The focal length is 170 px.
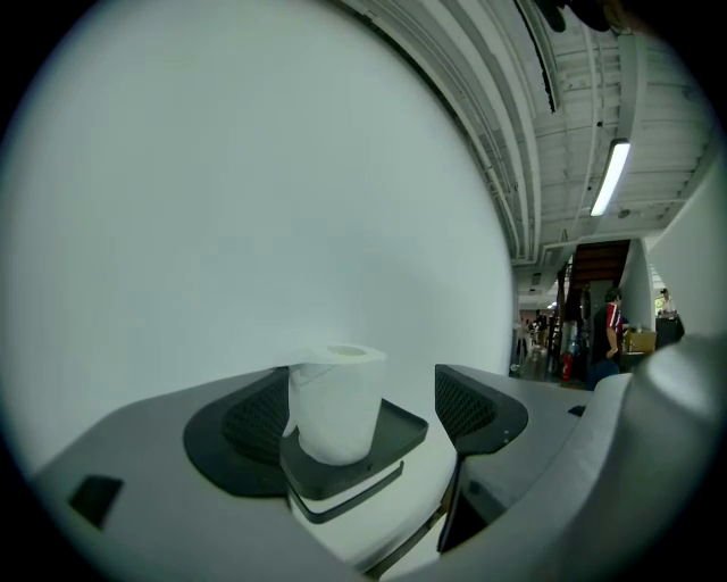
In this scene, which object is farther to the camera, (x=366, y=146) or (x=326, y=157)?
(x=366, y=146)

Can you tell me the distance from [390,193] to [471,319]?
0.556 meters

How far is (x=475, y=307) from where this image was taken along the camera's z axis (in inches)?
24.83

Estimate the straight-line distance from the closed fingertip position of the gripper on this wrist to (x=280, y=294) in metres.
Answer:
0.119

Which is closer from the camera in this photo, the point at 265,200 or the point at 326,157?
the point at 265,200

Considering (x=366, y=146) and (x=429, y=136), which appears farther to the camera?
(x=429, y=136)

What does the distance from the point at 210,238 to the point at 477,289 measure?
82.8 centimetres

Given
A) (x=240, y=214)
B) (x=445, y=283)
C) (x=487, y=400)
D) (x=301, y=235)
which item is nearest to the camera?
(x=487, y=400)

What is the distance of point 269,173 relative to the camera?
0.506ft

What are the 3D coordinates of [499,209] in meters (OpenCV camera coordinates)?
(1.856, -1.099, 1.884)

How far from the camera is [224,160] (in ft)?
0.396

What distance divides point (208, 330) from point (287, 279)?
91 mm

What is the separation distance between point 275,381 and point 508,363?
3.530 meters

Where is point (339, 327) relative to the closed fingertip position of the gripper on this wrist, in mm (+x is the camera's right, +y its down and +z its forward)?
(-40, -5, 100)

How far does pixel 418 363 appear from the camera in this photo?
32.9 centimetres

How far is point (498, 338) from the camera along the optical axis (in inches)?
44.91

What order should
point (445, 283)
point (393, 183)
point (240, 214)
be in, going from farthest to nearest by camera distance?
point (445, 283), point (393, 183), point (240, 214)

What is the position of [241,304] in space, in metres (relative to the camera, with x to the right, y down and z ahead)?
(-0.115, 0.014, 0.140)

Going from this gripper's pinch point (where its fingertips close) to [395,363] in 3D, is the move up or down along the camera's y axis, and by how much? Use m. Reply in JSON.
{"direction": "down", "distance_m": 0.075}

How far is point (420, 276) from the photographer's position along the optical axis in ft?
1.120

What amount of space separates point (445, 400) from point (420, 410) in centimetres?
36.2

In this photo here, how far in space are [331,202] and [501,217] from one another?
2.862m

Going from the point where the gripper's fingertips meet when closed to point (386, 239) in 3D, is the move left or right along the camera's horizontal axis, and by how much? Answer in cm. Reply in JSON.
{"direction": "right", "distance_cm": 2.9}

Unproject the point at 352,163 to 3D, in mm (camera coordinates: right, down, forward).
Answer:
(-18, -198, 233)

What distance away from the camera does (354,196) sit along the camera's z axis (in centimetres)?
23.3

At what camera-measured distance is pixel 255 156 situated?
0.464 feet

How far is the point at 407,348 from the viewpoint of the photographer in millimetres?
304
